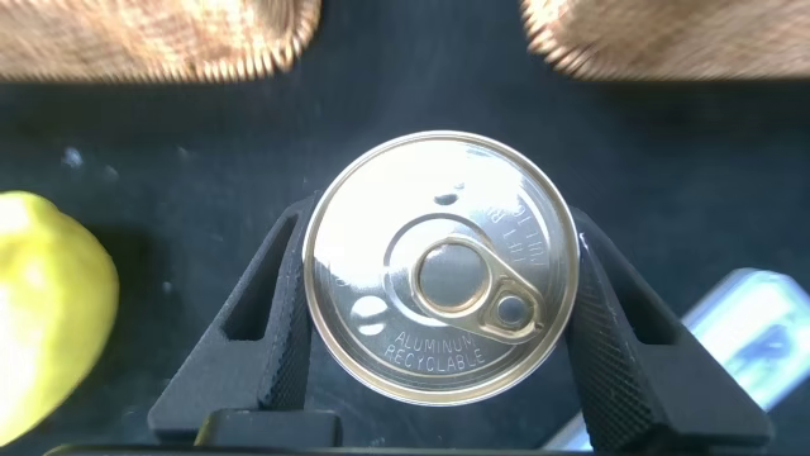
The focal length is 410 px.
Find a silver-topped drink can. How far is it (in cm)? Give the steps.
Position in the image: (437, 265)
Endpoints: (304, 268), (577, 268)
Apparent size = 577 - 304 = 273 px
Real size ≈ 7.0 cm
Depth = focal length · real size / apparent size = 410 · 7.0 / 273 = 10.5 cm
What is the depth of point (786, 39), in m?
0.109
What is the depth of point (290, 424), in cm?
6.7
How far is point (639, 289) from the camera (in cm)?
9.6
